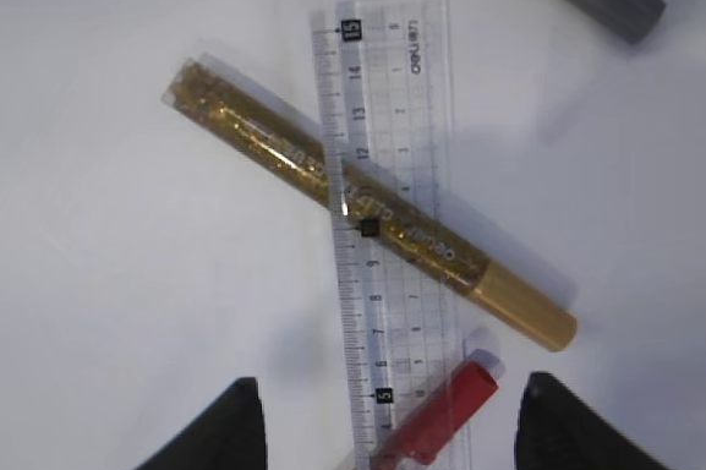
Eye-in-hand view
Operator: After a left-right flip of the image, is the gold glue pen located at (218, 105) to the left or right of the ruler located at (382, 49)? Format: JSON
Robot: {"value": "right"}
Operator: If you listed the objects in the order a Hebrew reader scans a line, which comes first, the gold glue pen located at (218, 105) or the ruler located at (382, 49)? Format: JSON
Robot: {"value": "the ruler"}
